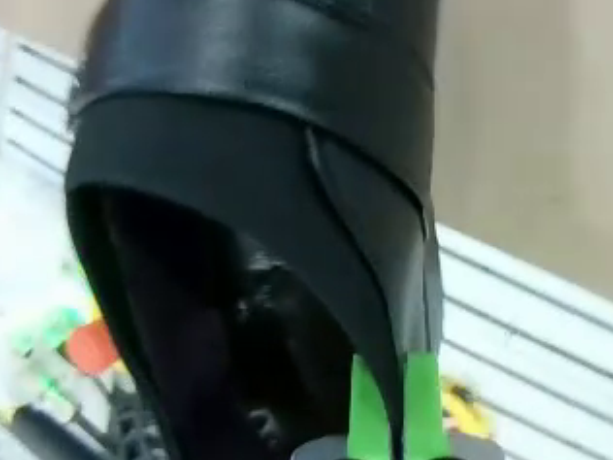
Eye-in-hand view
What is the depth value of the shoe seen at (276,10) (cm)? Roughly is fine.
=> 10 cm
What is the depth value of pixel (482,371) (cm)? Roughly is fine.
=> 45 cm
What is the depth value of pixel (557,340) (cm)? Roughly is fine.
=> 42 cm
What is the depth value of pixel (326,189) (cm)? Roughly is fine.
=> 11 cm
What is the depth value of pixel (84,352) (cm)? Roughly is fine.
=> 49 cm
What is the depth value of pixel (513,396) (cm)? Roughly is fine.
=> 45 cm
